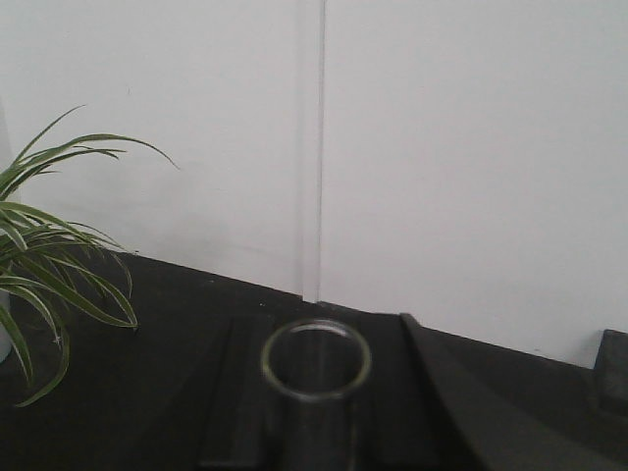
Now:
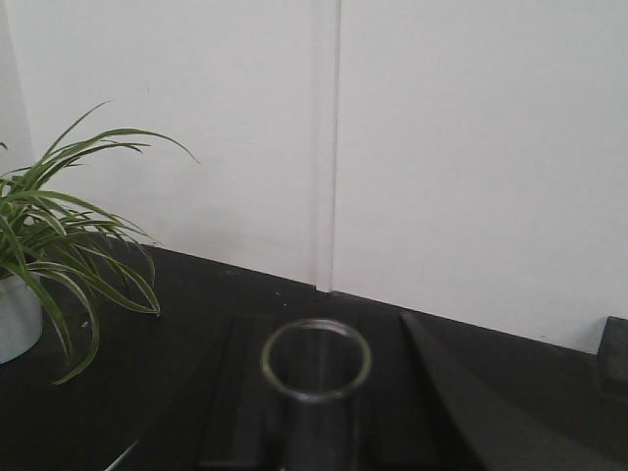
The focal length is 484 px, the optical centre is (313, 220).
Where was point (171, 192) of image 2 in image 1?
[150, 199]
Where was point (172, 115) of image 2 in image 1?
[150, 118]
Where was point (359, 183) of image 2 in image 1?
[345, 190]
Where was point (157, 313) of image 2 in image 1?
[134, 327]
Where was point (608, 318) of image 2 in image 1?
[605, 331]
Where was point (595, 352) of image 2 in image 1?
[591, 367]
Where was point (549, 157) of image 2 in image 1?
[542, 162]
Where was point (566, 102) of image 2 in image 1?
[560, 105]
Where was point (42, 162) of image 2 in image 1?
[10, 170]
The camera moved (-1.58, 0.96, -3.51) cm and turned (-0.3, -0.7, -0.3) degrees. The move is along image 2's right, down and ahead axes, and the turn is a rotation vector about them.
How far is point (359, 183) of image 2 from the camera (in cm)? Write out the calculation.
In image 1: (345, 190)
Lens distortion: small
Corrected for the turn = (345, 190) rotated by (0.3, 0.7, 0.3) degrees = (351, 188)
Parallax in x = 351 - 359 = -8 px, too small to triangulate
Estimated depth ~ 78.8 cm
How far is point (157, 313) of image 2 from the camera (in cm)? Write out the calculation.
In image 1: (134, 327)
Lens distortion: small
Corrected for the turn = (134, 327) rotated by (0.3, 0.7, 0.3) degrees = (140, 323)
Parallax in x = 140 - 157 = -17 px
Pixels from centre = 140 - 313 = -173 px
Depth = (focal length * move right - pixels from centre * move ahead) / parallax = (484 * (-1.58) - (-173) * (-3.51)) / (-17) = (-764.72 - 607.23) / (-17) = -1371.95 / (-17) = 80.7 cm
